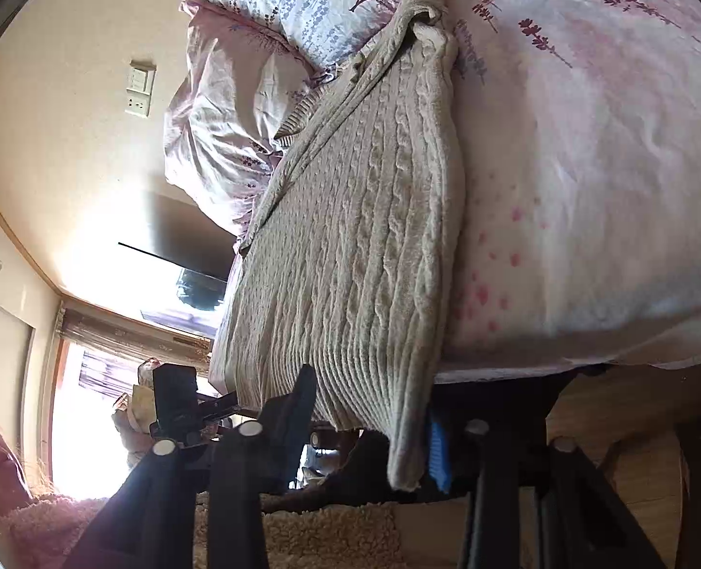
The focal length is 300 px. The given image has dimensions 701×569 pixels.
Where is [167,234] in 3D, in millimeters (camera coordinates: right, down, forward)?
(-738, -206, 1026)

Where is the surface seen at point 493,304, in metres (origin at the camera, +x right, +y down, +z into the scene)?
(0.044, 0.006, 0.084)

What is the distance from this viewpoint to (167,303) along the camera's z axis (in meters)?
2.283

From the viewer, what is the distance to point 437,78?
0.121 metres

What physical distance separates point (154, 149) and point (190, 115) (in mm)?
343

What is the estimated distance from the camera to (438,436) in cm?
7.6

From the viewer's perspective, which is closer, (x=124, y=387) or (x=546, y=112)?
(x=546, y=112)

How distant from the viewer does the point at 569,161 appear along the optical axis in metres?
0.071

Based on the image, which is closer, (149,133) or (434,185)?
(434,185)

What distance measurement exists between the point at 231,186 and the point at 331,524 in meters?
0.637

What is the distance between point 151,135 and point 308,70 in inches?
22.76

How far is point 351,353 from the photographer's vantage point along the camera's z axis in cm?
12.7

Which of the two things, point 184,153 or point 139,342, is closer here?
point 184,153

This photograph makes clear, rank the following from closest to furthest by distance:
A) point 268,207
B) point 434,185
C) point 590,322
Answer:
point 590,322 → point 434,185 → point 268,207

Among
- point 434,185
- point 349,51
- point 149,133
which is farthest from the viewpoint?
point 149,133

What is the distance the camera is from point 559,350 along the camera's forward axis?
0.226 ft

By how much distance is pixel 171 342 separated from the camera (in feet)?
9.253

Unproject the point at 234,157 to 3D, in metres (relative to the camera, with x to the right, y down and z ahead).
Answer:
(-0.239, -0.263, 0.542)

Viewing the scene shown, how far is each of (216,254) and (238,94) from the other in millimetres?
811

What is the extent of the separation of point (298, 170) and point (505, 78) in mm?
307

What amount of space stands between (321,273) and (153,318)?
3033 millimetres

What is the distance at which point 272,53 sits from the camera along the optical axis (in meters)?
0.381

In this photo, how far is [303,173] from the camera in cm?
34.4
